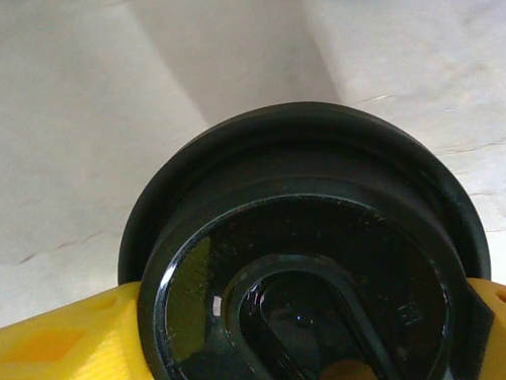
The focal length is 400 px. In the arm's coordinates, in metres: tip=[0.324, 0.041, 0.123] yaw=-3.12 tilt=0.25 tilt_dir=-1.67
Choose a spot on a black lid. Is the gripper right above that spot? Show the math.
Black lid: pixel (301, 255)
Where the gripper would land: (307, 305)
Gap right in the image: about -0.002 m
Gap up in the image: about 0.018 m
Image right, in the arm's axes = (cos(yaw), sin(yaw)) = (cos(-3.12), sin(-3.12)) = (-1.000, -0.022)
Image up, in the arm's axes = (-sin(yaw), cos(yaw)) = (0.022, -1.000)
Move = gap right * image right + gap up * image up = -0.002 * (-1.000, -0.022) + 0.018 * (0.022, -1.000) = (0.002, -0.018) m
Target = tip + move = (0.324, 0.041) + (0.002, -0.018) = (0.326, 0.023) m
Distance to move = sqrt(0.002^2 + (-0.018)^2) = 0.018 m
Lined up (within 0.02 m)? 0.018 < 0.02, so yes
